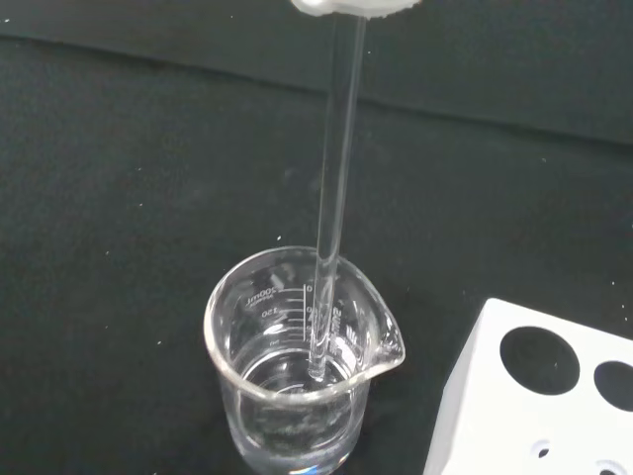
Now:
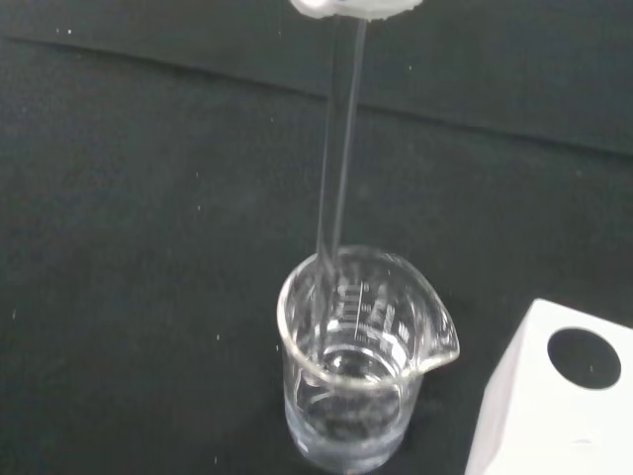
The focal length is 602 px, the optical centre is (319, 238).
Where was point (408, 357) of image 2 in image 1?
[357, 360]
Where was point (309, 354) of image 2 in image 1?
[252, 361]
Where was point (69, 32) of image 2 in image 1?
[7, 21]
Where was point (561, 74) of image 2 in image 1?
[524, 56]
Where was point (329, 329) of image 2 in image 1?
[273, 332]
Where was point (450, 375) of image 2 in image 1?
[406, 374]
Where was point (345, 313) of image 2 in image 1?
[289, 315]
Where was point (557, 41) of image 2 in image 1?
[520, 21]
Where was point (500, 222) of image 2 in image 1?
[461, 212]
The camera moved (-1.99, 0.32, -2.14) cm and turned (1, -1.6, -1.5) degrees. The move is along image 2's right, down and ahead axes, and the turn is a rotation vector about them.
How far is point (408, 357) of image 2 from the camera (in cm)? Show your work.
In image 1: (357, 360)
Lens distortion: small
Without the rotation = (357, 360) rotated by (-1, 1.6, 1.5) degrees = (371, 372)
Disparity in x = 371 − 408 = -37 px
Pixels from centre = 371 − 319 = 52 px
Depth = (focal length × move right − pixels from centre × move ahead) ÷ disparity = (602 × (-1.99) − 52 × (-2.14)) ÷ (-37) = (-1197.98 − (-111.28)) ÷ (-37) = -1086.7 ÷ (-37) = 29.4 cm
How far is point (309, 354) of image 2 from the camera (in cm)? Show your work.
In image 1: (252, 361)
Lens distortion: small
Without the rotation = (252, 361) rotated by (-1, 1.6, 1.5) degrees = (265, 370)
Disparity in x = 265 − 309 = -44 px
Pixels from centre = 265 − 319 = -54 px
Depth = (focal length × move right − pixels from centre × move ahead) ÷ disparity = (602 × (-1.99) − (-54) × (-2.14)) ÷ (-44) = (-1197.98 − 115.56) ÷ (-44) = -1313.54 ÷ (-44) = 29.9 cm
